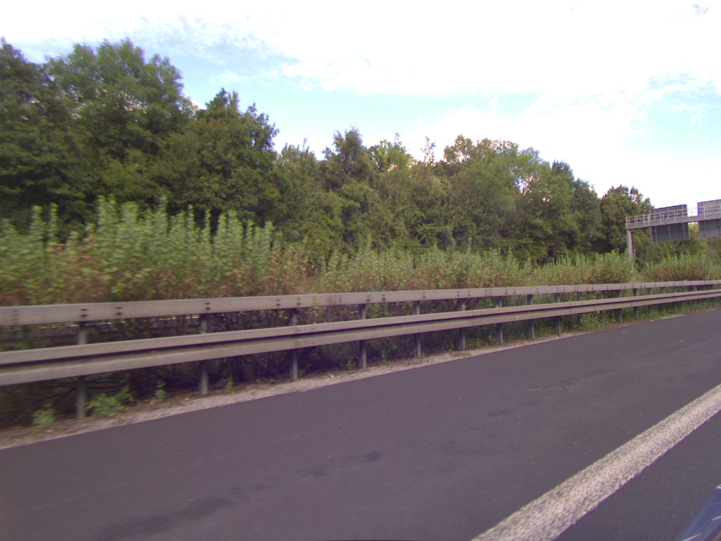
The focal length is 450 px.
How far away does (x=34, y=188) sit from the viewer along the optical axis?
22.4 meters

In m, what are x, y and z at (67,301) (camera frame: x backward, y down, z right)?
(-5.19, 0.34, -3.33)

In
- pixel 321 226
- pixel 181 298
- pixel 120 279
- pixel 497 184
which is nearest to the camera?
pixel 120 279

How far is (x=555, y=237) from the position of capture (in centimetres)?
4905

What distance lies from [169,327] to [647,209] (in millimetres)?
72050

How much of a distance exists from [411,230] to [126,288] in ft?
116

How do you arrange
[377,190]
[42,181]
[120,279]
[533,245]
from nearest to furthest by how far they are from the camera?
[120,279], [42,181], [377,190], [533,245]

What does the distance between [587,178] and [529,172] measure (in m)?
12.1

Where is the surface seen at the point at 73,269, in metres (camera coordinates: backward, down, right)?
(-5.15, -0.01, -3.24)

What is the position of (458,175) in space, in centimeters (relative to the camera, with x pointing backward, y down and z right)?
(-4226, -869, 931)

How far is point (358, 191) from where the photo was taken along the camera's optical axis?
33.4 metres

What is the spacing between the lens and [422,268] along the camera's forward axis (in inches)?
355

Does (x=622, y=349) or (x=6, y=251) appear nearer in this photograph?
(x=6, y=251)

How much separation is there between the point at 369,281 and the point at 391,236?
90.8 ft

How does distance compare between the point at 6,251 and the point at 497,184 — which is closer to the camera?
the point at 6,251

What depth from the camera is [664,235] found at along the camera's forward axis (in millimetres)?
53697

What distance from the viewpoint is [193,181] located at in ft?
81.2

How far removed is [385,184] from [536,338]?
96.9 feet

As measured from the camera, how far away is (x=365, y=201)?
3566 cm

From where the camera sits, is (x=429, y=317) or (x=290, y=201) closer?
(x=429, y=317)

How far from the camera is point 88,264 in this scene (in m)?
5.36

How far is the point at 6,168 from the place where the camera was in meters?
19.7

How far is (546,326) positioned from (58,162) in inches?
865
